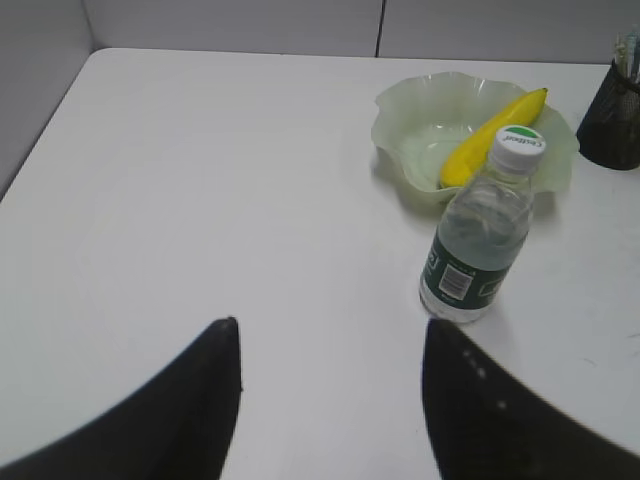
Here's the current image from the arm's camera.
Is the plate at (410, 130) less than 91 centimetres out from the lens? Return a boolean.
true
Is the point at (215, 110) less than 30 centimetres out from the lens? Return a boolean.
false
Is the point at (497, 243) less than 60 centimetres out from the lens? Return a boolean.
true
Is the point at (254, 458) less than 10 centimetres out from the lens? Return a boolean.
false
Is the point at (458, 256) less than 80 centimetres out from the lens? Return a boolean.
true
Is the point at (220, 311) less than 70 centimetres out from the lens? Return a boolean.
true
